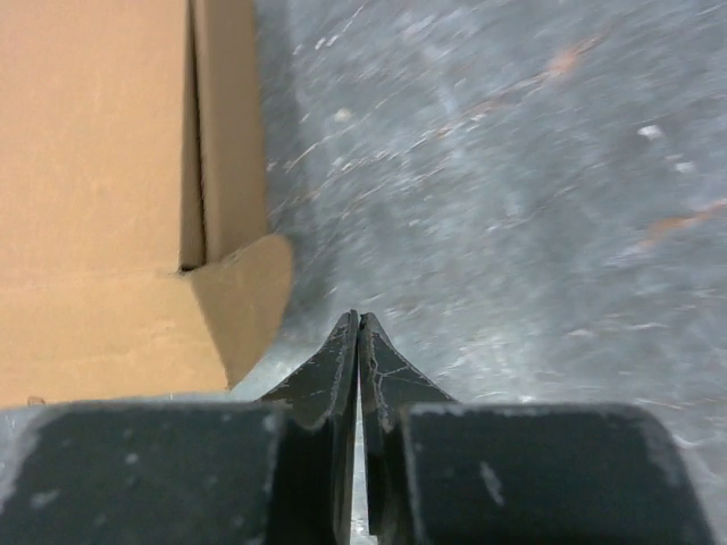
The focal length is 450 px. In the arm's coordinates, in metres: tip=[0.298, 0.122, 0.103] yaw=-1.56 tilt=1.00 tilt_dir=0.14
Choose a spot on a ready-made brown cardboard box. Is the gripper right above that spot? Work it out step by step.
Ready-made brown cardboard box: pixel (132, 158)
Going straight down, the gripper lands at: (393, 321)
Error right in the picture ≈ -0.101 m
Error up in the picture ≈ 0.069 m
Picture right, in the arm's axes = (cos(yaw), sin(yaw)) = (cos(-1.56), sin(-1.56)) = (0.011, -1.000)
Picture up, in the arm's axes = (-sin(yaw), cos(yaw)) = (1.000, 0.011)
Move = error right × picture right + error up × picture up = -0.101 × (0.011, -1.000) + 0.069 × (1.000, 0.011) = (0.068, 0.102) m
Target = tip + move = (0.298, 0.122) + (0.068, 0.102) = (0.366, 0.224) m
Length of the move = √(0.068² + 0.102²) = 0.123 m
Lined up (within 0.02 m)? 0.123 ≥ 0.02, so no
